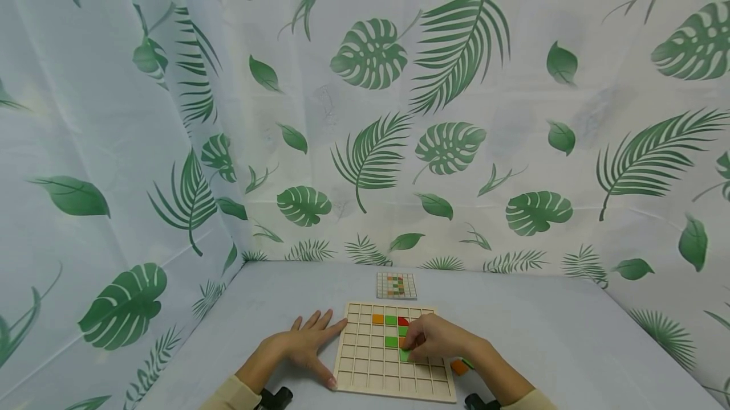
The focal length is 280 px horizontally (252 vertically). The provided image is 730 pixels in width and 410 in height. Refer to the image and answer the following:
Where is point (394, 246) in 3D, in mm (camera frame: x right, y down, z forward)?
(118, 132, 796)

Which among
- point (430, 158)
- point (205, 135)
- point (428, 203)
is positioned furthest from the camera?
point (428, 203)

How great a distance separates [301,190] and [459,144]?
40.0 centimetres

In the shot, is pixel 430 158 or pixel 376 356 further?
pixel 430 158

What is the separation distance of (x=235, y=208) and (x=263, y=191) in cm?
8.4

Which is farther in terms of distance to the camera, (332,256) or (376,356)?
(332,256)

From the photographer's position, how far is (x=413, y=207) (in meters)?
0.708

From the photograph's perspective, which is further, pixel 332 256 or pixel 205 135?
pixel 332 256

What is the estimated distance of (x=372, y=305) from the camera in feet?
2.234

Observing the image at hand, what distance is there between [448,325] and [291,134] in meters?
0.557

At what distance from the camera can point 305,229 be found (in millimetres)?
794

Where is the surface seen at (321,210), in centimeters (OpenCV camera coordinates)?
(-8.7, 1.6, 74.2)

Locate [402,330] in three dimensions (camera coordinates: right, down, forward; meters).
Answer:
(0.109, 0.310, 0.612)

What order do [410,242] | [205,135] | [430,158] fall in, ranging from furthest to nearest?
[410,242], [430,158], [205,135]

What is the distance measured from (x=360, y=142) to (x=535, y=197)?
0.440 m

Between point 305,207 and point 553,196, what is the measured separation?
60.5 centimetres

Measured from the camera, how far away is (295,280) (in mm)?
781

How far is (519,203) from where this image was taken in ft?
2.191

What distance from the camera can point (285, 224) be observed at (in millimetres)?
783

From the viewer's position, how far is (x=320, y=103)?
2.011ft

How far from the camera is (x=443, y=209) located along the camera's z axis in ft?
2.278

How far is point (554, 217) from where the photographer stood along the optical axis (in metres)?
0.668

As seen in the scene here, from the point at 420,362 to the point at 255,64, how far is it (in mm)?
751
